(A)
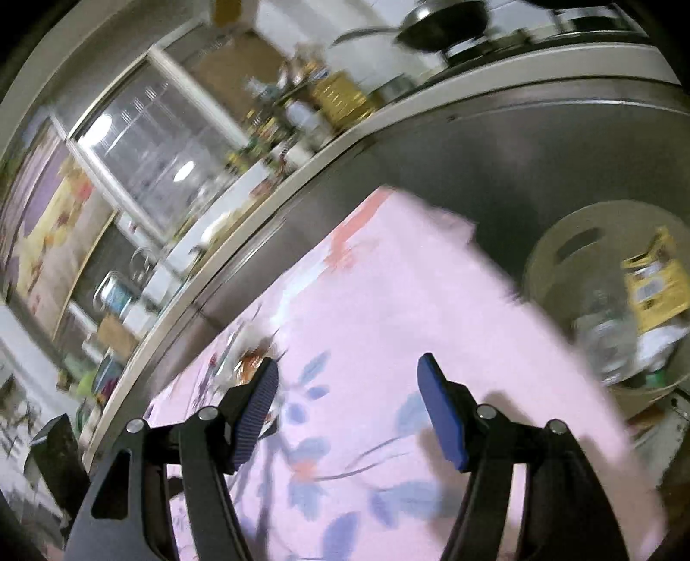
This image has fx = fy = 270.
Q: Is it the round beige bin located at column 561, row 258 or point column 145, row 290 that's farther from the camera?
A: Point column 145, row 290.
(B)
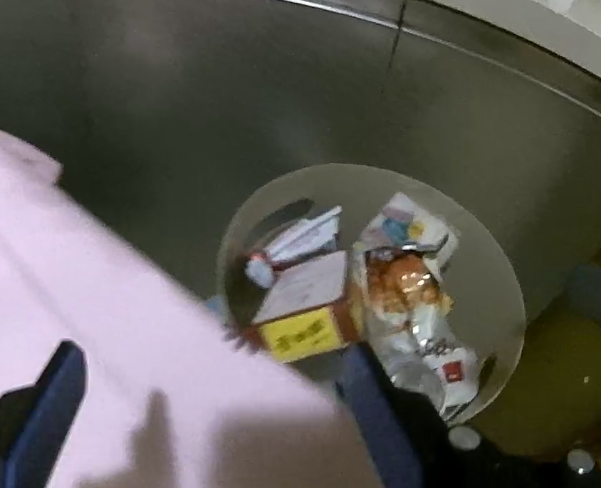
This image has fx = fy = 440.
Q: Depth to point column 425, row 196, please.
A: Approximately 34.9 cm.
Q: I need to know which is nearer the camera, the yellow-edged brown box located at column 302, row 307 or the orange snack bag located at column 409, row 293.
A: The yellow-edged brown box.
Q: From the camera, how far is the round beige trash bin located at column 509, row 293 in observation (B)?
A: Approximately 29.8 cm.
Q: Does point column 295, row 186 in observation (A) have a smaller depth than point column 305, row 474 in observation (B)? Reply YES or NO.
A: NO.
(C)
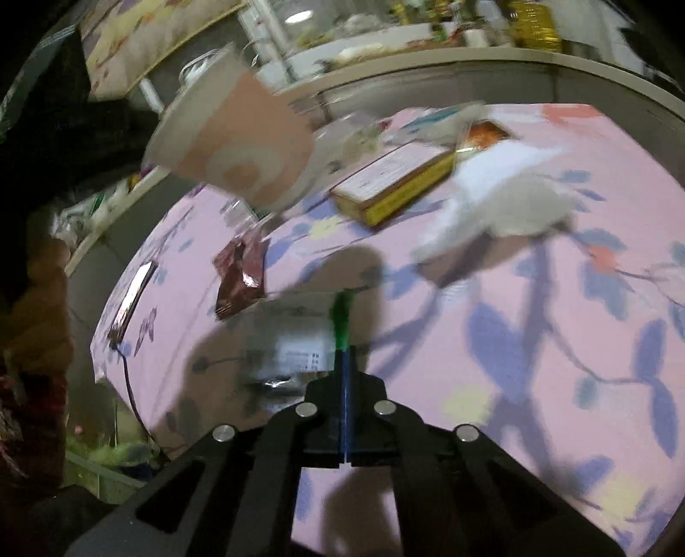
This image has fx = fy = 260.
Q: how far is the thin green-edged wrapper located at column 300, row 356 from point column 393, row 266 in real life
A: Approximately 8.8 cm.
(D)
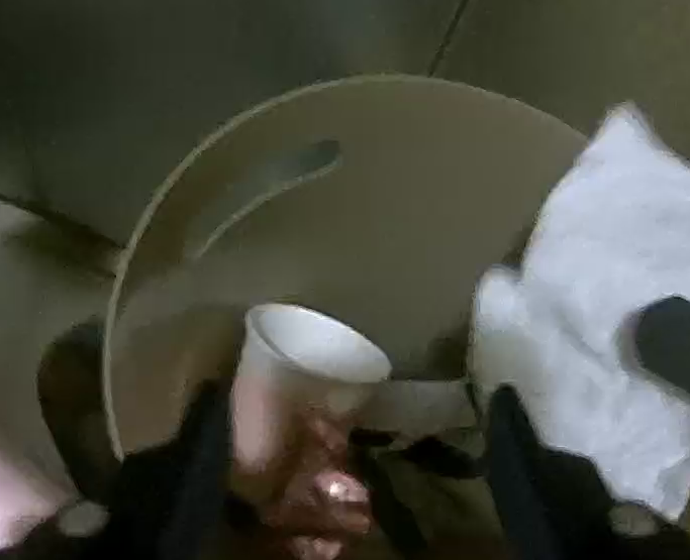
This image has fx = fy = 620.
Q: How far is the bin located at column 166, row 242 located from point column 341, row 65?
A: Approximately 26.2 cm.
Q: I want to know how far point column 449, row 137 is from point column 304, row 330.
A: Approximately 12.0 cm.
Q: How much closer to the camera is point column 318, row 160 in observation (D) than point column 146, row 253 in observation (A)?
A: 85.4 cm.
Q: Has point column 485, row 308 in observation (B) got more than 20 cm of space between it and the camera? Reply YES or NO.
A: YES.
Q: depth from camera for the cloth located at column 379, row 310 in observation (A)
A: Approximately 26.5 cm.
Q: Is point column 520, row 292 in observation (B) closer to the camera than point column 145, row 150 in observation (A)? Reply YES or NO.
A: YES.
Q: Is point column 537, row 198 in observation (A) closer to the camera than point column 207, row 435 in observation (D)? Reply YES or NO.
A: NO.
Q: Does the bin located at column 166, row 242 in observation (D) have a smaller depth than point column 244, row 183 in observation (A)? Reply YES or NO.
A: YES.
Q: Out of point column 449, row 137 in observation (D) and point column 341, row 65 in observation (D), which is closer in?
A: Point column 449, row 137 in observation (D).
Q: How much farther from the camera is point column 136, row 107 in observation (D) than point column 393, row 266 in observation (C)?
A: 31.7 cm.
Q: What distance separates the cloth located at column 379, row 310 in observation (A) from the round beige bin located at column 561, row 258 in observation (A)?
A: Approximately 21.6 cm.
